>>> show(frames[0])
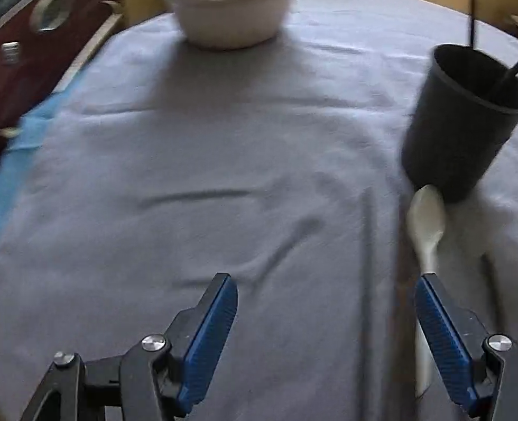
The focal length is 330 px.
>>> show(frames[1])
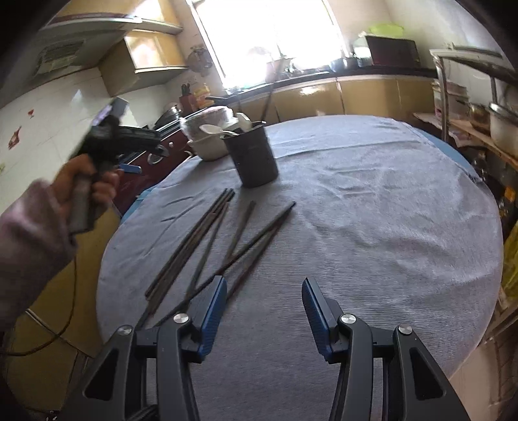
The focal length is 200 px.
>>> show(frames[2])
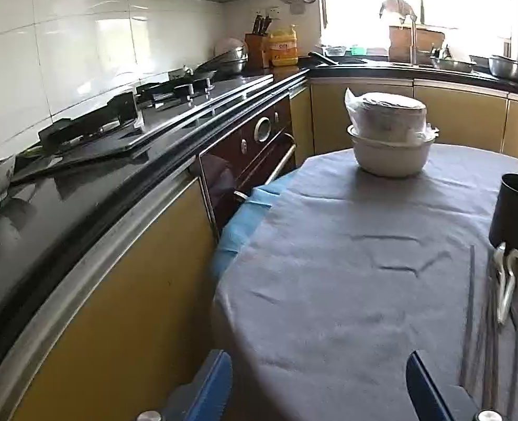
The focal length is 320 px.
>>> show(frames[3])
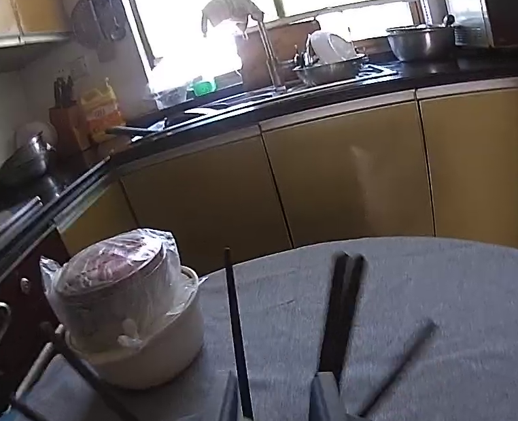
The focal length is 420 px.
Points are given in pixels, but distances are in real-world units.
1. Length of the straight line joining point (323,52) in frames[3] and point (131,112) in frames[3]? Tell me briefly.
The distance is about 83.0 centimeters.
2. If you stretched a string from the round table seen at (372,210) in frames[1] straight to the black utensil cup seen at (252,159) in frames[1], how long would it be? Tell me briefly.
Roughly 20.3 centimeters.
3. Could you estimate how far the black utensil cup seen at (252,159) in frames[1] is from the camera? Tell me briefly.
It's roughly 31.4 centimeters from the lens.
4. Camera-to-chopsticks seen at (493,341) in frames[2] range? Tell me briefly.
Roughly 24.7 centimeters from the viewpoint.
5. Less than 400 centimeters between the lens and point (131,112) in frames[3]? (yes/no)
yes
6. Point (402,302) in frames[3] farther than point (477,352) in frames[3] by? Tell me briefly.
It's 11.4 centimeters deeper.
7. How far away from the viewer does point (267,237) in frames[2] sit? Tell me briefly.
Depth: 47.9 centimeters.
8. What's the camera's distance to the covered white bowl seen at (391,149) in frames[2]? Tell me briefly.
I'd say 55.8 centimeters.
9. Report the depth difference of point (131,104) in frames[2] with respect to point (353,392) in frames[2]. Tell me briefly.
Point (131,104) in frames[2] sits 33.0 centimeters further back.
